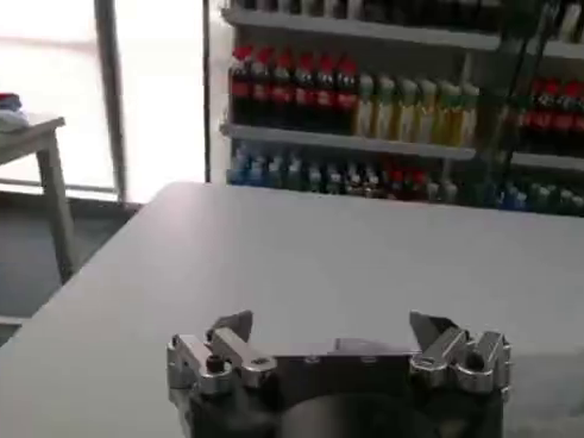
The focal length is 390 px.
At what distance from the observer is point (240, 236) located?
1.672 feet

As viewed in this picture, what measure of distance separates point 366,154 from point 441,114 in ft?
1.12

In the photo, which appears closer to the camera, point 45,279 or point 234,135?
point 234,135

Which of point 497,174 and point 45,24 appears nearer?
point 497,174

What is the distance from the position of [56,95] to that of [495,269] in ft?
7.29

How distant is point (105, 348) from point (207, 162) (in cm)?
106.0

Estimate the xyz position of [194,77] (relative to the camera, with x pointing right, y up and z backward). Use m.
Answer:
(-0.467, 0.678, -1.913)

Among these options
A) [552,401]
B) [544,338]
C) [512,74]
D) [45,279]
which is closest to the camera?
[552,401]

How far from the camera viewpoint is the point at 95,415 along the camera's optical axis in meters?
0.26

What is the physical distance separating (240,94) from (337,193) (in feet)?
1.59

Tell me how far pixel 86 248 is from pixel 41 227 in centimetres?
35.3

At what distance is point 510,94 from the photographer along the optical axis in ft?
3.88

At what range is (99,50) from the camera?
187.9 cm

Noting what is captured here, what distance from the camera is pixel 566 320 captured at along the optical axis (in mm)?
388

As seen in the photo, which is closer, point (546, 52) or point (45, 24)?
point (546, 52)

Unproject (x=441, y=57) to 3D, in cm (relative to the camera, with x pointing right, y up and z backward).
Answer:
(61.0, 65.5, -157.0)

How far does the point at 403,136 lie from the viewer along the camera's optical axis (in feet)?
4.46

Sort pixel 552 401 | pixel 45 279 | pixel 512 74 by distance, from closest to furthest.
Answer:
1. pixel 552 401
2. pixel 512 74
3. pixel 45 279

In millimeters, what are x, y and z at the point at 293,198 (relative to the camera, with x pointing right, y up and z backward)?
(3, 34, -636)

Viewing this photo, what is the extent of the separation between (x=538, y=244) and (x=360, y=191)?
891 mm

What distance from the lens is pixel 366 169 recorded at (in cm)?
150.9

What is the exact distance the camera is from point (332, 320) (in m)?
0.37

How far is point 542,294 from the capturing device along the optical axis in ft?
1.42
